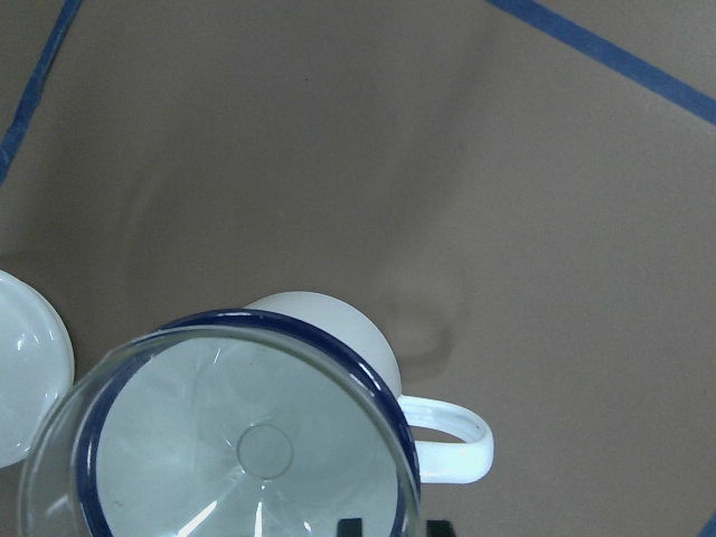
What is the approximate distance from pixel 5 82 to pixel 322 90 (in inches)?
6.39

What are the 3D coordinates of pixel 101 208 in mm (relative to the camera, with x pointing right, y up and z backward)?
(-130, 32, -262)

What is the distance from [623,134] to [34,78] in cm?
28.6

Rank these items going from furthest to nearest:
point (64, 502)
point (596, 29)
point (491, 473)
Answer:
point (491, 473), point (596, 29), point (64, 502)

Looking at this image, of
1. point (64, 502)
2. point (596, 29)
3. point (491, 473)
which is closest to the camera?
point (64, 502)

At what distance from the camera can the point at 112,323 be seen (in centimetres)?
26.7

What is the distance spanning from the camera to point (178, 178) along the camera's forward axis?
0.844 feet

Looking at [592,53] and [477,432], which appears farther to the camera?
[592,53]

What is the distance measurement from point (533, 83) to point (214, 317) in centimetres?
17.7

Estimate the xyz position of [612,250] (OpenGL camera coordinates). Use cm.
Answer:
(11.8, 1.0, -24.2)

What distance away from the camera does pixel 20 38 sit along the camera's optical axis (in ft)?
0.847

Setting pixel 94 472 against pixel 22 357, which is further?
pixel 22 357

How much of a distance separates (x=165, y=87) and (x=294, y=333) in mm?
160

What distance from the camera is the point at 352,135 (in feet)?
0.813

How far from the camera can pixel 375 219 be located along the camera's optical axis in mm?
250

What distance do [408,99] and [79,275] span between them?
0.187 m

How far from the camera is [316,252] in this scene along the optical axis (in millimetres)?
254

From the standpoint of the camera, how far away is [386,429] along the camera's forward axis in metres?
0.160

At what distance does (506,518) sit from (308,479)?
0.417 feet

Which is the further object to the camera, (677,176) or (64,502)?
(677,176)

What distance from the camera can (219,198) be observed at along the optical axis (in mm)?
256

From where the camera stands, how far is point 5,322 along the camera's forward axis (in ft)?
0.846

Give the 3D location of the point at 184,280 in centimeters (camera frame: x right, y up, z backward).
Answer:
(-8.8, -0.4, -26.2)
